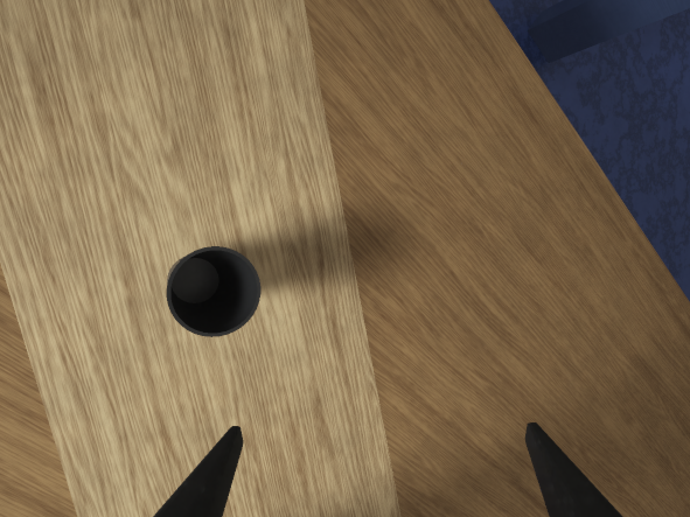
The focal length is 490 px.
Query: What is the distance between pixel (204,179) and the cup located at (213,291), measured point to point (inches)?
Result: 4.4
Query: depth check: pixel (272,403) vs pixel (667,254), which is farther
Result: pixel (667,254)
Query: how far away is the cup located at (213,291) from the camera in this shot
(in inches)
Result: 19.8
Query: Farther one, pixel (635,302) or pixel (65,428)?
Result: pixel (635,302)
